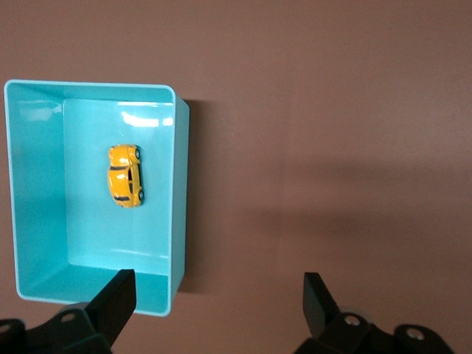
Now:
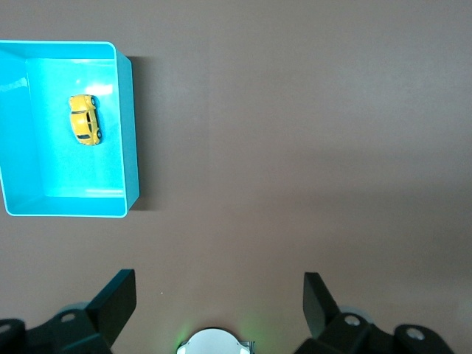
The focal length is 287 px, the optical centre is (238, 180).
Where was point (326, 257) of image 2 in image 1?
out of view
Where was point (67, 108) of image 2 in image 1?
[105, 160]
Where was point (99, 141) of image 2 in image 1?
[141, 203]
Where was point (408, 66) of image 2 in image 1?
out of view
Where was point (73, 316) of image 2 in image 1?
on the gripper
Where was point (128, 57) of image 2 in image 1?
[186, 101]
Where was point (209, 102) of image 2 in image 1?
[286, 162]
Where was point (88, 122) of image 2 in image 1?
[129, 181]
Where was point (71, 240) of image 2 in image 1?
hidden
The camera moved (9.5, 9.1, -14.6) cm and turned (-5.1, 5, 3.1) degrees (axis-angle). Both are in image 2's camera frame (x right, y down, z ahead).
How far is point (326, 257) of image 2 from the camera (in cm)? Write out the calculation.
Match in image 1: out of view, so can't triangulate
Depth: about 68.9 cm
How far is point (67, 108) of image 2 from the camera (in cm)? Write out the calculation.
Match in image 1: (105, 160)
Lens distortion: small
Without the rotation = (105, 160) rotated by (5.1, -5, -3.1) degrees = (70, 141)
Disparity in y = 141 - 108 = 33 px
Pixels from centre = 141 - 180 = -39 px
Depth = (focal length * move down - pixels from centre * move ahead) / disparity = (287 * 9.1 - (-39) * (-14.6)) / 33 = (2611.7 - 569.4) / 33 = 2042.3 / 33 = 61.9 cm
